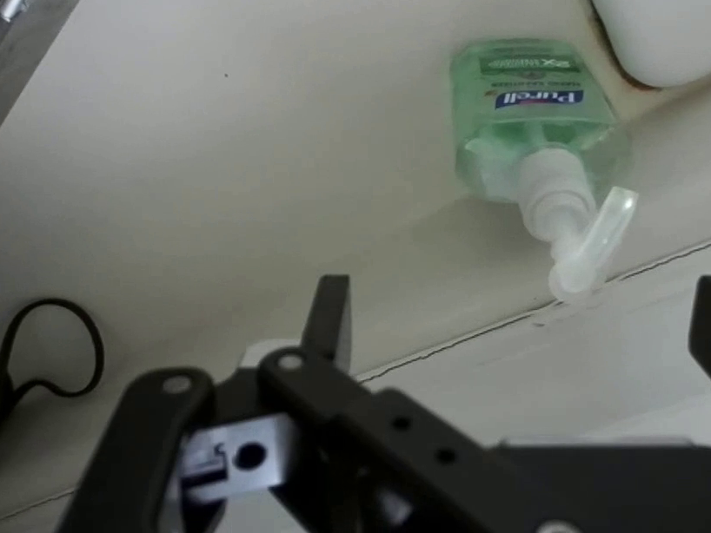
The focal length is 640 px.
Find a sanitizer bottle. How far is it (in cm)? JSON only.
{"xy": [543, 145], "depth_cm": 25.1}
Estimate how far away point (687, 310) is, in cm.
28.2
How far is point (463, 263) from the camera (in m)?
0.36
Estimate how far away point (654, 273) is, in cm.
30.6
